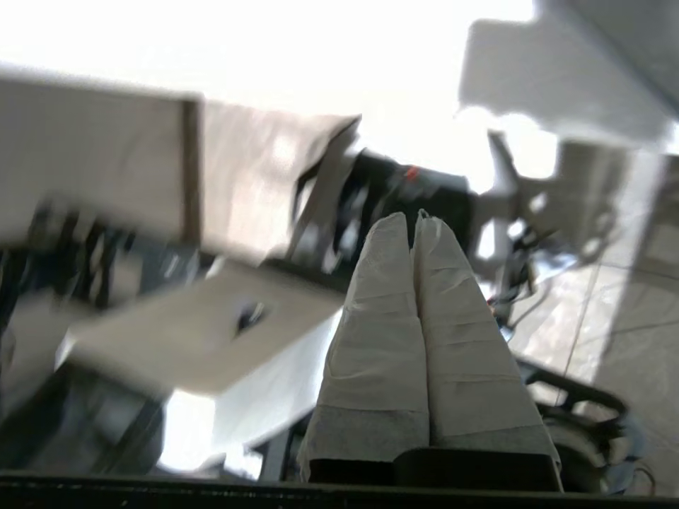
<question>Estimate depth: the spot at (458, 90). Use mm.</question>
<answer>~355 millimetres</answer>
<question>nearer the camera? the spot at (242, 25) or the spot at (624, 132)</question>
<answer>the spot at (624, 132)</answer>
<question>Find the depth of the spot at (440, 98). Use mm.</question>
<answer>~362 millimetres</answer>
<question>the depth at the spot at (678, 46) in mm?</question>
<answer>~293 millimetres</answer>
